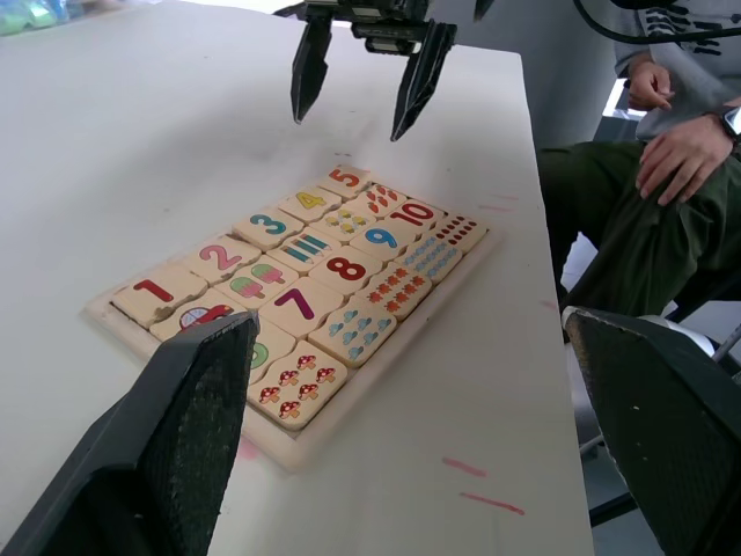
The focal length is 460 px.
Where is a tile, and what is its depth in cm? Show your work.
Position in the image: (151, 300)
Edge pixels: (126, 314), (192, 274)
Span in pixels = √((192 - 126)² + (314 - 274)²) = 77 px
Real span ≈ 3.6 cm
Distance from the camera = focal length × real span / span in pixels = 460 × 3.6 / 77 = 21.5 cm
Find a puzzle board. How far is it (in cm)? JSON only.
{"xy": [345, 265], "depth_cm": 24.8}
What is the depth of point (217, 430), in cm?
7.7
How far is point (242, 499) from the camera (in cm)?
15.2
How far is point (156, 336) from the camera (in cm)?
19.6
